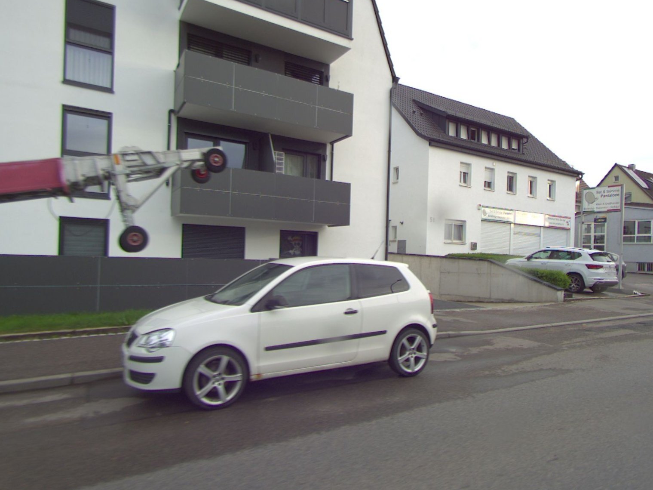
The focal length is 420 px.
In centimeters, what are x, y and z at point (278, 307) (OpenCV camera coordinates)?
(-51, 65, 460)

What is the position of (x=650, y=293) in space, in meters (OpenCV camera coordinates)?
(12.02, 1.72, 15.12)

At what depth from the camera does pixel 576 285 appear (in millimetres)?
14991

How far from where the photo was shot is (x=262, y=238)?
45.8 ft

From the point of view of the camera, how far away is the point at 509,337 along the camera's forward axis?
25.2ft

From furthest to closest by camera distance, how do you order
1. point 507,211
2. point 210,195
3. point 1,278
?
point 507,211 > point 210,195 > point 1,278

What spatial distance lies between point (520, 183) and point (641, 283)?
10386 mm

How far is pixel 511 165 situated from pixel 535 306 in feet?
59.1

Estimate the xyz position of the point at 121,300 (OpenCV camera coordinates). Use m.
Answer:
(-4.13, 1.08, 8.72)

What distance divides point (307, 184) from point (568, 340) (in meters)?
8.20

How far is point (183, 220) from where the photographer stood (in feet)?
42.0

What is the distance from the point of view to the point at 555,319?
959 centimetres

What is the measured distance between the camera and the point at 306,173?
14.9 meters

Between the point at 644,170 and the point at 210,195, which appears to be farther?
the point at 644,170

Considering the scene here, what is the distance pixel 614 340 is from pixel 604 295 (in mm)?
7776

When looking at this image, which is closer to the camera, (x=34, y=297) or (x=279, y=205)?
(x=34, y=297)

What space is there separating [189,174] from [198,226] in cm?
821

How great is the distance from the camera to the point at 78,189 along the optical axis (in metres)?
4.17

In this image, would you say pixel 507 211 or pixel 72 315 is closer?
pixel 72 315

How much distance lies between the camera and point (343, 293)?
5.00 meters

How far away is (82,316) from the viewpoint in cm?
772

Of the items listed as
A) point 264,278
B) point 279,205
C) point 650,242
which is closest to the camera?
point 264,278

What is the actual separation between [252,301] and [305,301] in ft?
1.99
